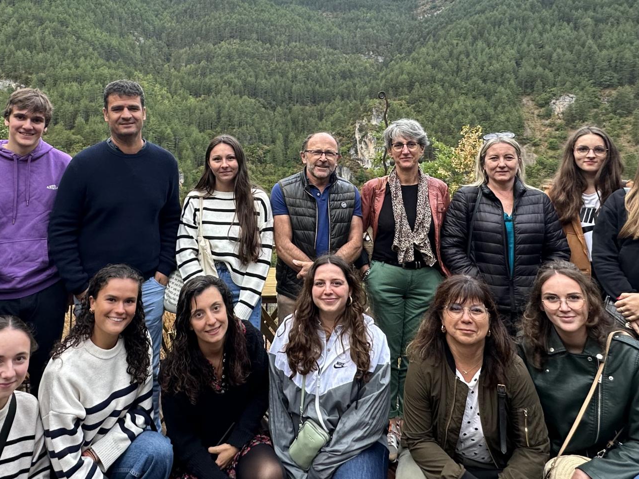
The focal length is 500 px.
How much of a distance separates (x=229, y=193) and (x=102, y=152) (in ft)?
2.55

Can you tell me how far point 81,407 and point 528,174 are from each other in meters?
52.7

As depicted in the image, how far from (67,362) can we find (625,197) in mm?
2896

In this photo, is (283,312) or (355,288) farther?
(283,312)

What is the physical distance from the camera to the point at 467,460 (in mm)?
2330

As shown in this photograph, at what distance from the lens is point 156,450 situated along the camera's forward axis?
2291 millimetres

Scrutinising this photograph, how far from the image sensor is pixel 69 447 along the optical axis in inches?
82.5

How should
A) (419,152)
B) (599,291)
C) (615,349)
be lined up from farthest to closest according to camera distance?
(419,152), (599,291), (615,349)

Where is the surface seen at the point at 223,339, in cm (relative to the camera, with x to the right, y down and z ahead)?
(-49, 51, 251)

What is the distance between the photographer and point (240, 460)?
2423mm

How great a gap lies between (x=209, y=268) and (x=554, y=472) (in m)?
2.00

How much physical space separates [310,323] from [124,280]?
3.06 ft

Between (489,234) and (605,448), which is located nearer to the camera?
(605,448)

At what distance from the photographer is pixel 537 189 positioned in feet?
10.2

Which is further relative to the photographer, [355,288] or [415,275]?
[415,275]

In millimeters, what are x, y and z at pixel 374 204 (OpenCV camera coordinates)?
(355, -229, 3337)

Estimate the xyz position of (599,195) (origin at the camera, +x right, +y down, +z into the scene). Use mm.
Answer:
(1691, -267, 3200)

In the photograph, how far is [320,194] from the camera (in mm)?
3277

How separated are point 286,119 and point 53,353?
251ft

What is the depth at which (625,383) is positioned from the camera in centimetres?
222

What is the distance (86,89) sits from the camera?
6565 centimetres

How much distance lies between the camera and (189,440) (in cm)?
241

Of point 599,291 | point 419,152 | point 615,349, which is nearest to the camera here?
point 615,349
